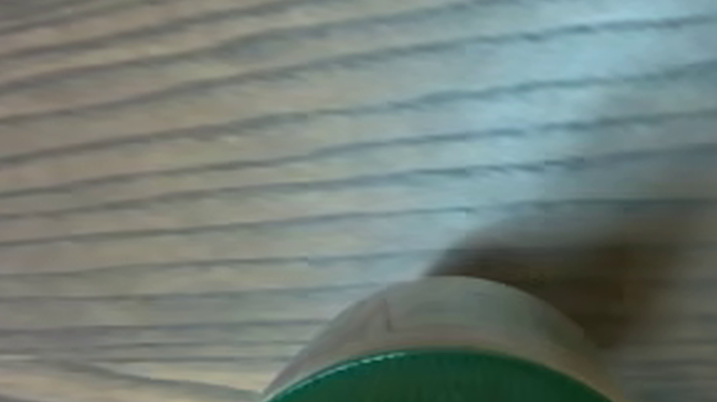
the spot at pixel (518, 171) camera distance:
18.8 cm
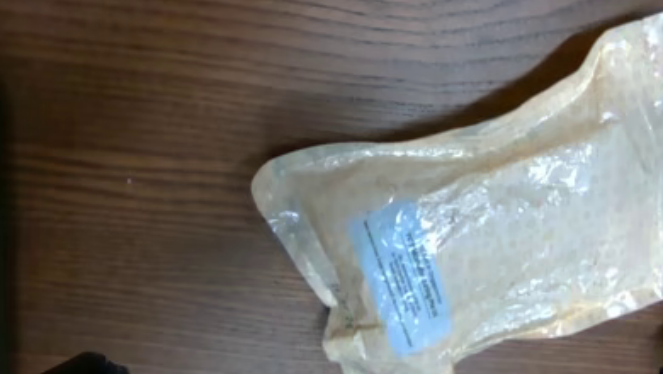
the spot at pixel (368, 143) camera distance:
25.7 cm
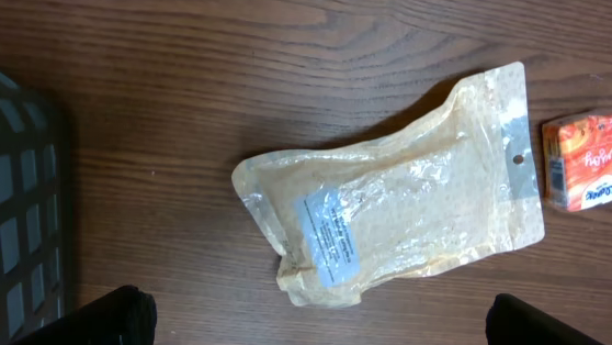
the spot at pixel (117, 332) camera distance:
8.3 cm
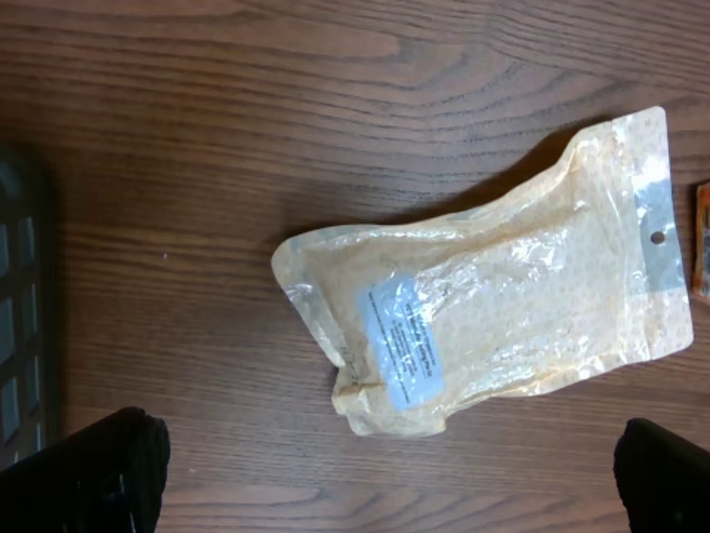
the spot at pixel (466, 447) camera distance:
32.2 cm
